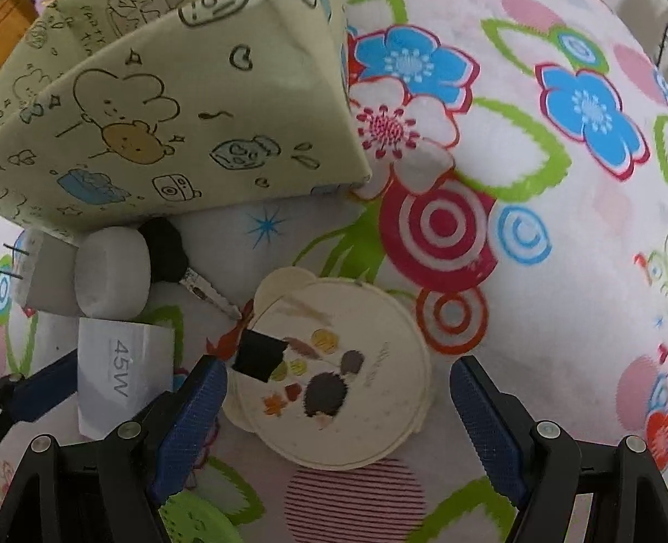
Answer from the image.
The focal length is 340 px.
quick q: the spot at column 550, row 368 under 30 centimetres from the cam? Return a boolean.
True
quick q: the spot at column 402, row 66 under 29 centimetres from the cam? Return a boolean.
True
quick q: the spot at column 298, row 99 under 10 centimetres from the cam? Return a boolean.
True
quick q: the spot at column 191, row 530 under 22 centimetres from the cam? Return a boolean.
True
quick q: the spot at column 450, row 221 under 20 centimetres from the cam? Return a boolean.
True
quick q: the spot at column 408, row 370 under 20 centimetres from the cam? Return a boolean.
True
